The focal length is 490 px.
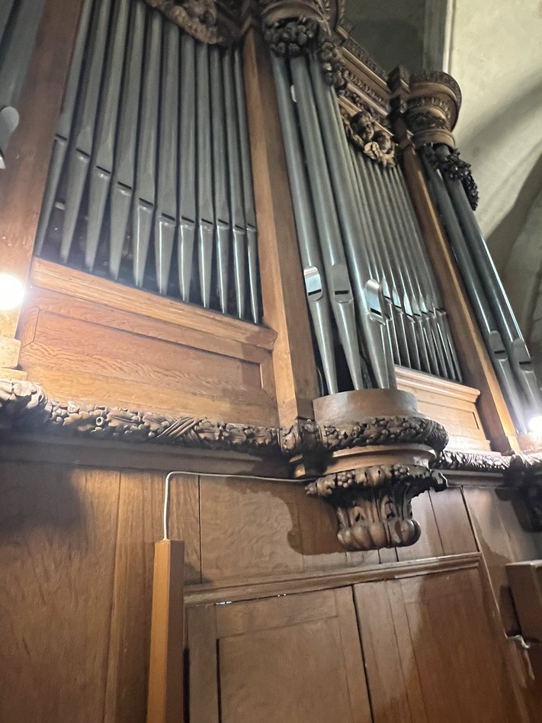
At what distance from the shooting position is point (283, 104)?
257 centimetres

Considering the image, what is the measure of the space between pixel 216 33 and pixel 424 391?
8.08ft

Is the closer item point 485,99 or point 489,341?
point 489,341

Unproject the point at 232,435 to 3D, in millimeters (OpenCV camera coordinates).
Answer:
(-118, 223, 1507)

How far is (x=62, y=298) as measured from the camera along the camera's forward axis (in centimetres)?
152

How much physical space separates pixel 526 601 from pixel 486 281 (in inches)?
82.7

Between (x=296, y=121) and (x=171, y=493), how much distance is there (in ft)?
6.93

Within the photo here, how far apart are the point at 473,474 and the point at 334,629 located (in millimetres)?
1221

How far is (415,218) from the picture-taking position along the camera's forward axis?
3.69 meters

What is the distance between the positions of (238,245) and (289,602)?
1.39m

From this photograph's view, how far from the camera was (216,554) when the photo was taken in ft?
4.74

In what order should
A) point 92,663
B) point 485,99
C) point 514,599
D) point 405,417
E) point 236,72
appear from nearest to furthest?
point 92,663, point 405,417, point 514,599, point 236,72, point 485,99

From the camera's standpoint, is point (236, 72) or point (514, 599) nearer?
point (514, 599)

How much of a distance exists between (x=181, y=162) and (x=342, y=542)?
1.71 m

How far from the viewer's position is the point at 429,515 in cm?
214

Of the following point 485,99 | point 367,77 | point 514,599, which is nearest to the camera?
point 514,599

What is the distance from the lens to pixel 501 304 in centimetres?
335

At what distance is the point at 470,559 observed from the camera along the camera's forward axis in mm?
2170

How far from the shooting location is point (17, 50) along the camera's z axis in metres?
1.58

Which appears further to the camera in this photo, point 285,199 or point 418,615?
point 285,199

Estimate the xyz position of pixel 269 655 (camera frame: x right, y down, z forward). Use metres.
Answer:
(0.00, 0.83, 1.42)

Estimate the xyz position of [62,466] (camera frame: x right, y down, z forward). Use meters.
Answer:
(-0.54, 0.27, 1.28)

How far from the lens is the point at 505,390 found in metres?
3.01
